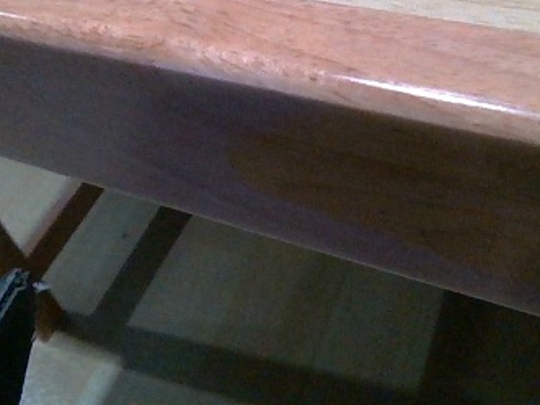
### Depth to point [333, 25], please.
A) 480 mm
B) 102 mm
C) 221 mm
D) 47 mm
B)

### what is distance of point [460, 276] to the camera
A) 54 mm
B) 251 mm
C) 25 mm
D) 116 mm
D)

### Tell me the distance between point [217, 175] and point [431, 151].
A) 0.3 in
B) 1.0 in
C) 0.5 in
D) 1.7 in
D)

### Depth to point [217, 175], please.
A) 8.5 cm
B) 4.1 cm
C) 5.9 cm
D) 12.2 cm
D)

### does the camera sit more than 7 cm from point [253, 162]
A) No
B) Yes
B)

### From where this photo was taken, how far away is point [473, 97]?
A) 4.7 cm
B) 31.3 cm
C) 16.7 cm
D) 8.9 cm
D)

